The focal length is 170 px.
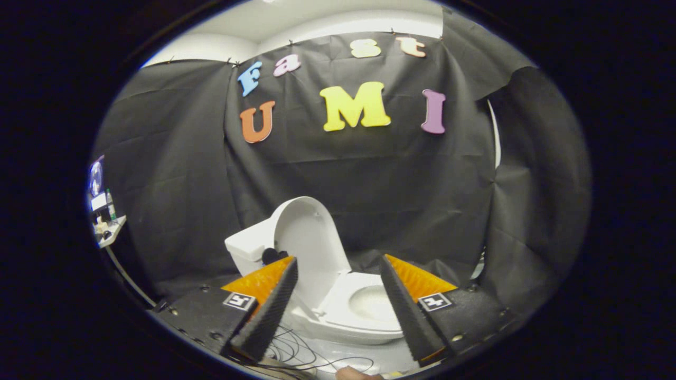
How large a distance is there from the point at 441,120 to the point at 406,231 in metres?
0.86

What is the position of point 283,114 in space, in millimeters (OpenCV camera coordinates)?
(-414, -633, 1026)

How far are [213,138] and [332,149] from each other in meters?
1.00

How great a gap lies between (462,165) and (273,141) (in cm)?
126.9

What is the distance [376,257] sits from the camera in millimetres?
1206

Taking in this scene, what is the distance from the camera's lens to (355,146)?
1.00 m

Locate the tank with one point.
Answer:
[245, 247]

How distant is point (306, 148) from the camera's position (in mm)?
1089

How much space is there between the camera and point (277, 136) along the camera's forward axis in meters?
1.11

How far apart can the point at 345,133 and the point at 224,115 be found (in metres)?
1.08

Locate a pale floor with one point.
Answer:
(369, 359)

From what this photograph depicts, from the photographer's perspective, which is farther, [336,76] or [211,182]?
[211,182]

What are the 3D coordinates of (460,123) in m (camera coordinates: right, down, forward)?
(0.679, -0.458, 0.719)

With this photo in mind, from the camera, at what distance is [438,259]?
3.224 ft

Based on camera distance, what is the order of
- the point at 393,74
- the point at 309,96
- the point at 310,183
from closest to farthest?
the point at 393,74
the point at 309,96
the point at 310,183

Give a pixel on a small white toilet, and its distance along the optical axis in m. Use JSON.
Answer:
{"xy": [338, 311], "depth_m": 0.450}

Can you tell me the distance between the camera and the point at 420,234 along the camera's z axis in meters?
1.06

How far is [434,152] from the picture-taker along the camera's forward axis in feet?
2.88

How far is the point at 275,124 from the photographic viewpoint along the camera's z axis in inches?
42.10
